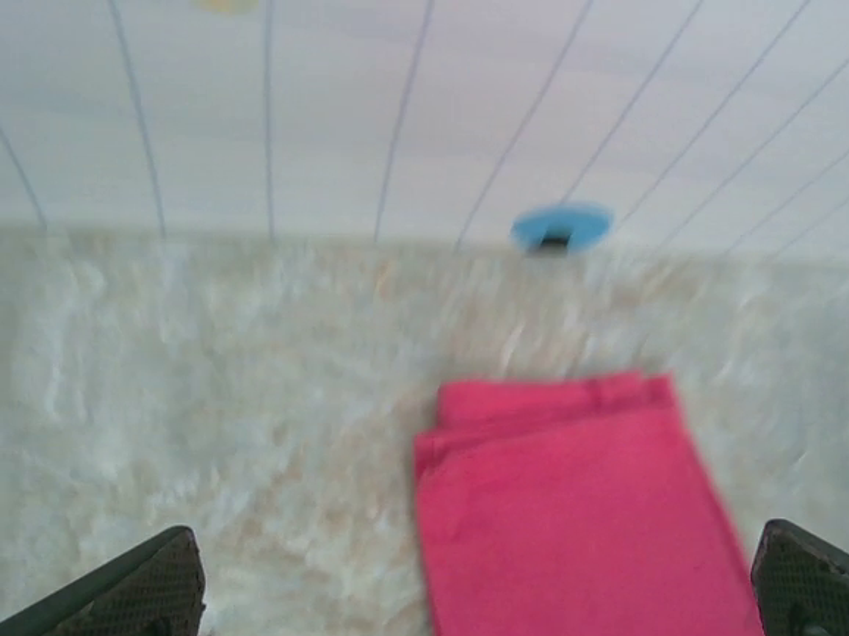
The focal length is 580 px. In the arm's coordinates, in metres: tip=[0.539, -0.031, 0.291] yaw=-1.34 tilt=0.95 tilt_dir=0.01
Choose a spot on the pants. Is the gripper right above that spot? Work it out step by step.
Pants: pixel (588, 544)
Where the gripper would land: (336, 611)
Gap right in the image ≈ 0.163 m
Gap up in the image ≈ 0.044 m
Image right, in the arm's axes = (cos(yaw), sin(yaw)) = (cos(-1.34), sin(-1.34)) = (0.229, -0.973)
Image up, in the arm's axes = (-sin(yaw), cos(yaw)) = (0.973, 0.229)
Move = gap right * image right + gap up * image up = 0.163 * (0.229, -0.973) + 0.044 * (0.973, 0.229) = (0.080, -0.149) m
Target = tip + move = (0.539, -0.031) + (0.080, -0.149) = (0.619, -0.180) m
Distance to move = sqrt(0.080^2 + (-0.149)^2) = 0.169 m
Lined up (within 0.02 m)? 0.169 >= 0.02, so no
